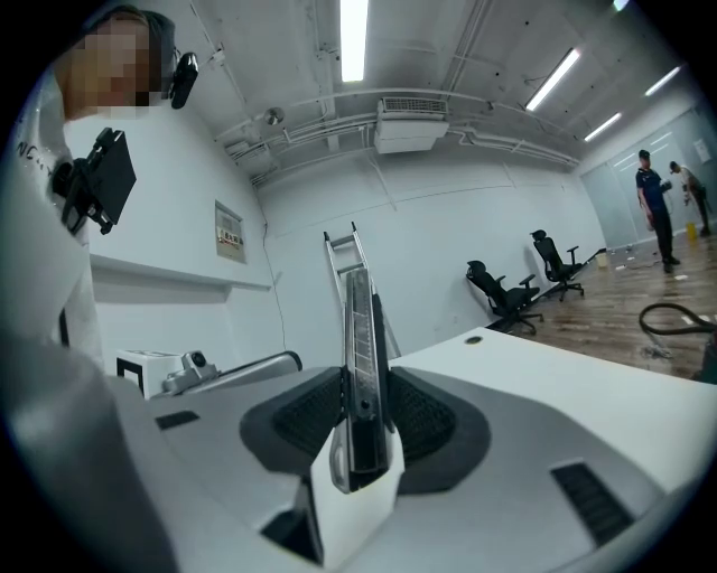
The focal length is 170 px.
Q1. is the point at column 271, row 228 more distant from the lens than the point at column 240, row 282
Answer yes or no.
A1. yes

